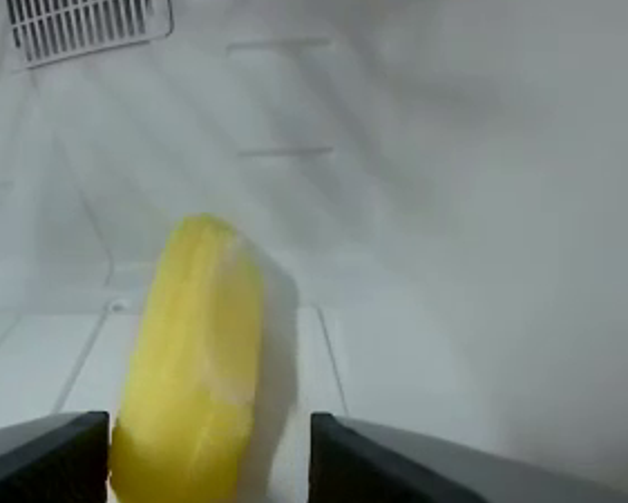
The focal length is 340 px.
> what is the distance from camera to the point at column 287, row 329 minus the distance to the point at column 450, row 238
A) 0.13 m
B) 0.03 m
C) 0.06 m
B
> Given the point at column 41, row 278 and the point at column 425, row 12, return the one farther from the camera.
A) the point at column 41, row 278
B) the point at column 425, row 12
A
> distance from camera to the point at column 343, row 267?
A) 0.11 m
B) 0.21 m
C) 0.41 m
B
